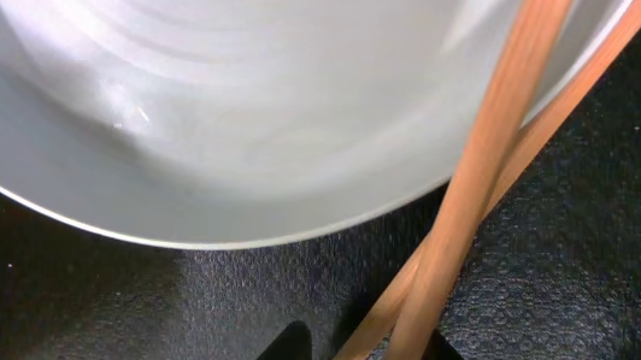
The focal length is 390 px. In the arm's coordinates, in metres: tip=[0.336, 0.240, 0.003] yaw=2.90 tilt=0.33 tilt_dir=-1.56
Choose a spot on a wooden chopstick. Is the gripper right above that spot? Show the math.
Wooden chopstick: at (377, 324)
Where the gripper would land: (359, 334)
Gap right in the picture ≈ 0.004 m
Gap up in the picture ≈ 0.004 m
Picture right, in the arm's axes = (cos(yaw), sin(yaw)) = (cos(2.90), sin(2.90)) = (-0.971, 0.239)
Picture up, in the arm's axes = (-sin(yaw), cos(yaw)) = (-0.239, -0.971)
Move = gap right × picture right + gap up × picture up = 0.004 × (-0.971, 0.239) + 0.004 × (-0.239, -0.971) = (-0.005, -0.003) m
Target = tip + move = (0.336, 0.240) + (-0.005, -0.003) = (0.331, 0.237) m
Length of the move = √((-0.005)² + (-0.003)²) = 0.006 m
Lined up (within 0.02 m)? 0.006 < 0.02, so yes
